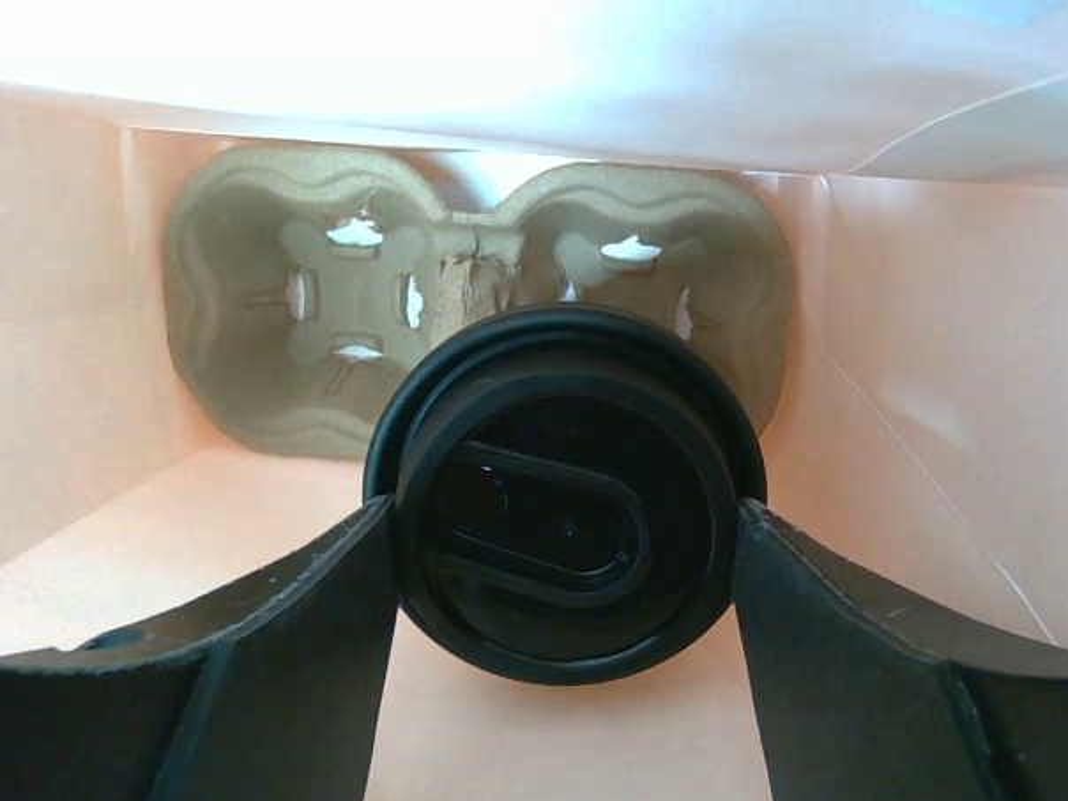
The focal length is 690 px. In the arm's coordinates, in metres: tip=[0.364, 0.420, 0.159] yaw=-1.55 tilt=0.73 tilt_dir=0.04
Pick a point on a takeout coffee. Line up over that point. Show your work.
Takeout coffee: pixel (566, 398)
Where the gripper would land: (568, 507)
Gap right in the image ≈ 0.000 m
Gap up in the image ≈ 0.024 m
Image right, in the arm's axes = (cos(yaw), sin(yaw)) = (cos(-1.55), sin(-1.55)) = (0.021, -1.000)
Image up, in the arm's axes = (-sin(yaw), cos(yaw)) = (1.000, 0.021)
Move = gap right × image right + gap up × image up = 0.000 × (0.021, -1.000) + 0.024 × (1.000, 0.021) = (0.024, 0.001) m
Target = tip + move = (0.364, 0.420) + (0.024, 0.001) = (0.388, 0.421) m
Length of the move = √(0.024² + 0.001²) = 0.024 m
Already lined up (within 0.02 m)? 0.024 ≥ 0.02, so no
